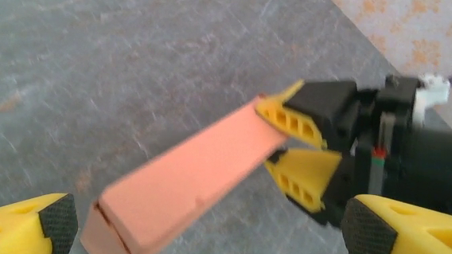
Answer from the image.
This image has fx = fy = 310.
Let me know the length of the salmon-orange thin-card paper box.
~156 millimeters.
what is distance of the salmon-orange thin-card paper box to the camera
~164 millimeters.
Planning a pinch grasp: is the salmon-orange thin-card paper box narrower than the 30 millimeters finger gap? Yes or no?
No.
